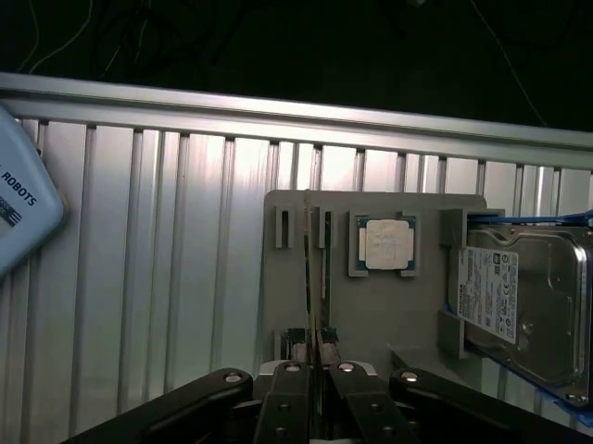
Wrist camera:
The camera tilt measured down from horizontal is 84 deg.
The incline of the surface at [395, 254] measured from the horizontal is 1 deg.
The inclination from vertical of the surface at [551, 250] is 1 deg.
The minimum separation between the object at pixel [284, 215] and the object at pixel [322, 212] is 1.9 centimeters.
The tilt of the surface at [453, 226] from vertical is 0 deg.
